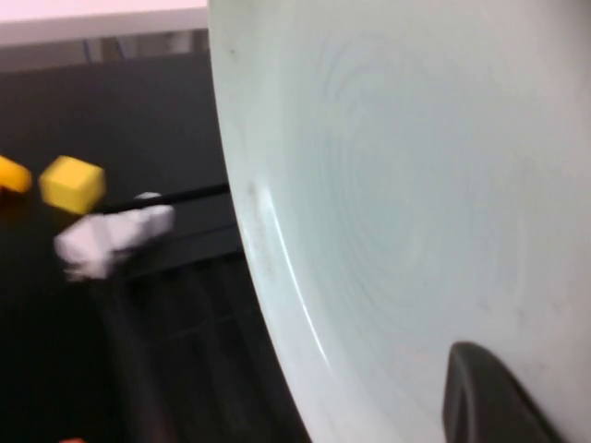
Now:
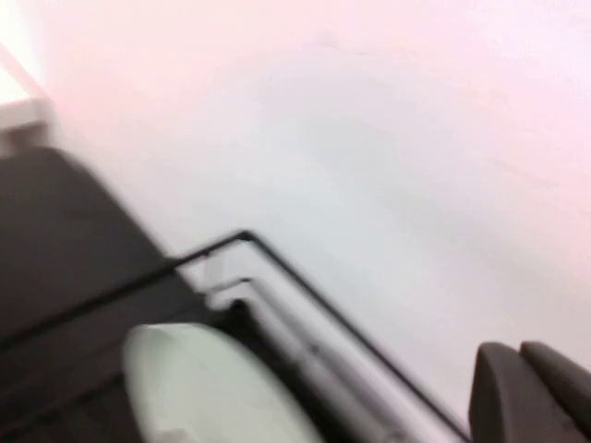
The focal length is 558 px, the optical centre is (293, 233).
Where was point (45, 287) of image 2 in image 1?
[215, 160]
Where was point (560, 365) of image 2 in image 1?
on the gripper
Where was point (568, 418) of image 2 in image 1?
on the gripper
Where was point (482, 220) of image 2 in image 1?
out of view
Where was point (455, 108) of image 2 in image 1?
out of view
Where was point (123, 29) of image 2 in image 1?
out of view
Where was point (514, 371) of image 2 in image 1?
on the gripper
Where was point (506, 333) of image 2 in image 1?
out of view
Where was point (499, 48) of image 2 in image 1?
out of view
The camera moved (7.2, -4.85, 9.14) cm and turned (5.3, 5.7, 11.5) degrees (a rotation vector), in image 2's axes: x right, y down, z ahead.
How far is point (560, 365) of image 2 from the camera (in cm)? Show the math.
In image 1: it moves with the camera, so can't triangulate
Depth ≈ 10.3 cm
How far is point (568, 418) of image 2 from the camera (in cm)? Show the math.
In image 1: it moves with the camera, so can't triangulate
Depth ≈ 8.8 cm
